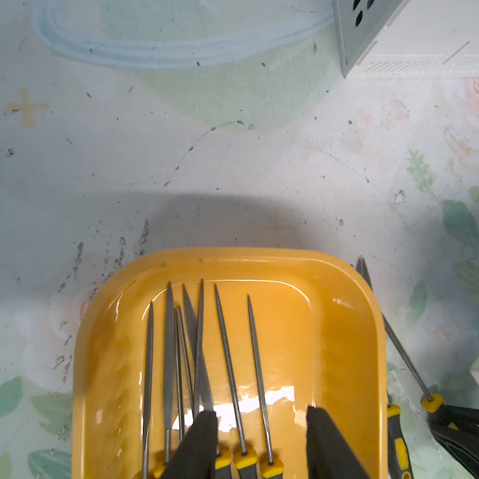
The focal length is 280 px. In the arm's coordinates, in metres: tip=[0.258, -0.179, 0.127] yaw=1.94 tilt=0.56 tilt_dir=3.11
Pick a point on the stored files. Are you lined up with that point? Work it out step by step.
Stored files: at (229, 354)
Where the gripper would land: (224, 334)
Error right in the image: about 0.004 m
Error up in the image: about -0.014 m
Image right, in the arm's axes = (cos(yaw), sin(yaw)) = (cos(1.94), sin(1.94)) = (-0.361, 0.933)
Image up, in the arm's axes = (-sin(yaw), cos(yaw)) = (-0.933, -0.361)
Move = error right * image right + error up * image up = 0.004 * (-0.361, 0.933) + (-0.014) * (-0.933, -0.361) = (0.012, 0.009) m
Goal = tip + move = (0.258, -0.179) + (0.012, 0.009) = (0.270, -0.170) m
Distance to move = sqrt(0.012^2 + 0.009^2) = 0.015 m
Lined up (within 0.02 m)? 0.015 < 0.02, so yes
